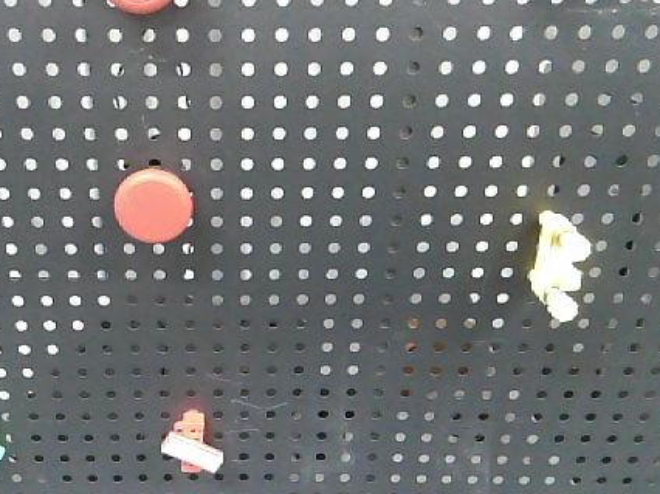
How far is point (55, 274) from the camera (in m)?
0.42
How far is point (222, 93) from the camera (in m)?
0.37
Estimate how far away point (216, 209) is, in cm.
40.1
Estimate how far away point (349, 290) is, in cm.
42.0
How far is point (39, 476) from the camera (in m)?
0.48
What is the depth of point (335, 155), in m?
0.39
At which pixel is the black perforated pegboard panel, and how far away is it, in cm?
(355, 277), 41.8 cm
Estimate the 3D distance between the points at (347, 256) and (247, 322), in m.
0.07
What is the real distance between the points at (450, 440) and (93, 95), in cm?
28.9
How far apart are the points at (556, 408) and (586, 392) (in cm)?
1.9
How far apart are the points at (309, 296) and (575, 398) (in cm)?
17.5
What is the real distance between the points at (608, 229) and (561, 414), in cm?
11.7
